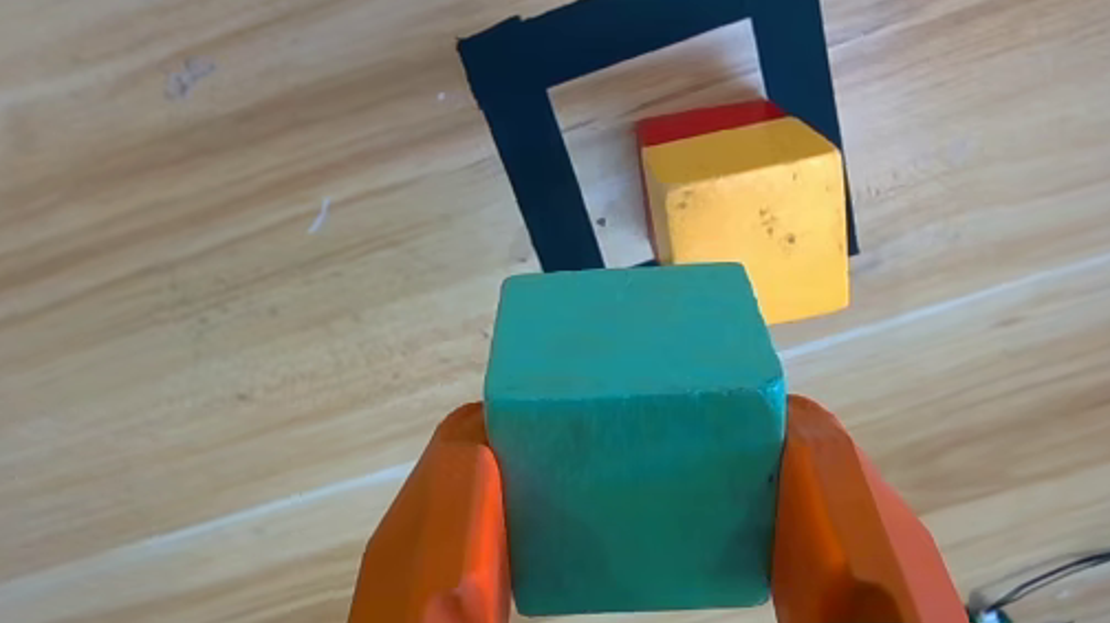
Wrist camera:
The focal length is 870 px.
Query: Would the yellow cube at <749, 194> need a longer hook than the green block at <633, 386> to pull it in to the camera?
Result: yes
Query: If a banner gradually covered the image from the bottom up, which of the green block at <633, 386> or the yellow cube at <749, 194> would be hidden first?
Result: the green block
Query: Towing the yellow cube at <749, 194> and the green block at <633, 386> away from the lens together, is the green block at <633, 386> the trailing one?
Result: yes
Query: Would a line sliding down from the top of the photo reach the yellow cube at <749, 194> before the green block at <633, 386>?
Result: yes
